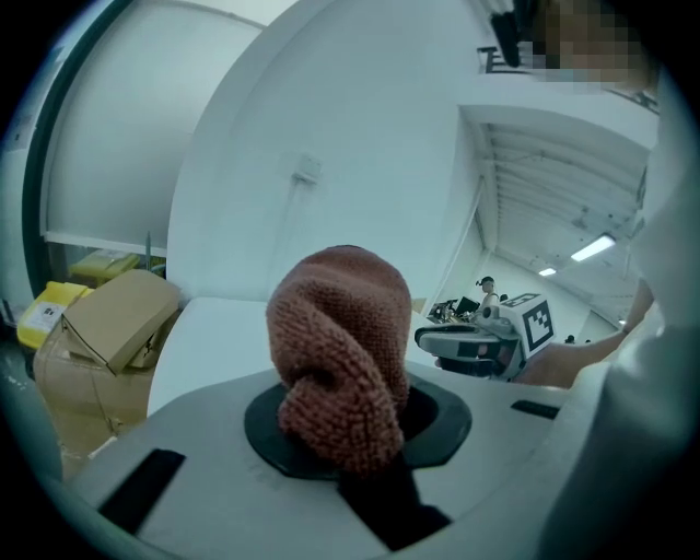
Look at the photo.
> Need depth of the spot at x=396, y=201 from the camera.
Roughly 84.4 centimeters.
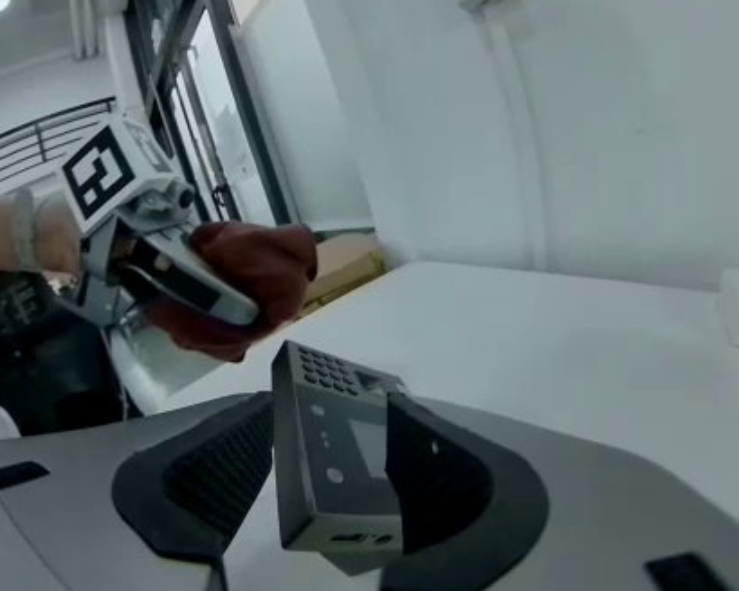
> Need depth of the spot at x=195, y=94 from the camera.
Roughly 150.8 centimeters.
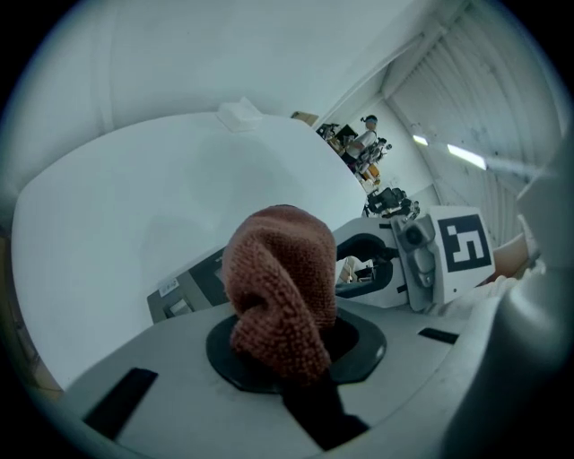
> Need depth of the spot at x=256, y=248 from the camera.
Roughly 6.4 centimeters.
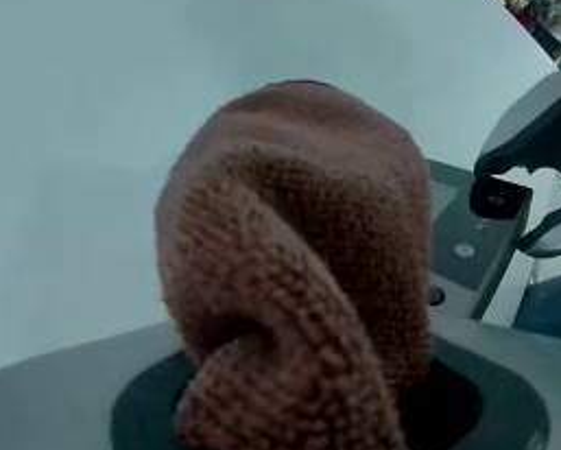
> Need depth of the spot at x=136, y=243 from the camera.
Roughly 19.4 centimeters.
